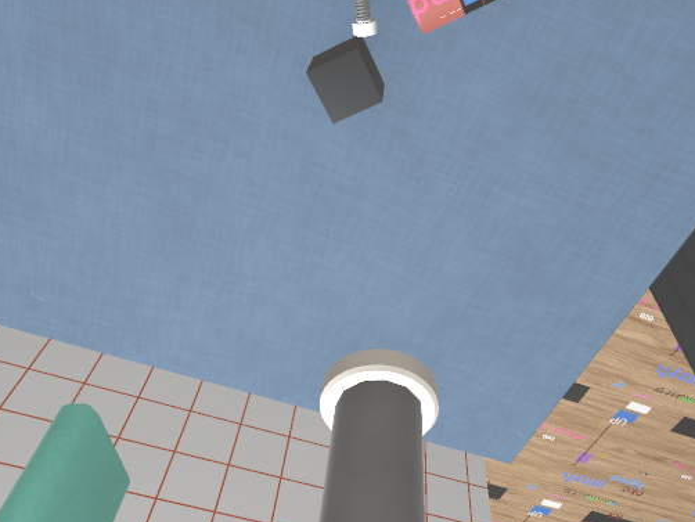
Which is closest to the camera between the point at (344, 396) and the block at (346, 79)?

The block at (346, 79) is closer to the camera.

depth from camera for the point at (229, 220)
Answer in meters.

0.39 m.

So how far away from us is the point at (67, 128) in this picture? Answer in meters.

Maybe 0.37 m.

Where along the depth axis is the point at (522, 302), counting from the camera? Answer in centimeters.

Approximately 41 cm.

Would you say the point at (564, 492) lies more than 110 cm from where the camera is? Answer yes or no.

Yes

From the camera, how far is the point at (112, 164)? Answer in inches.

That's 15 in.

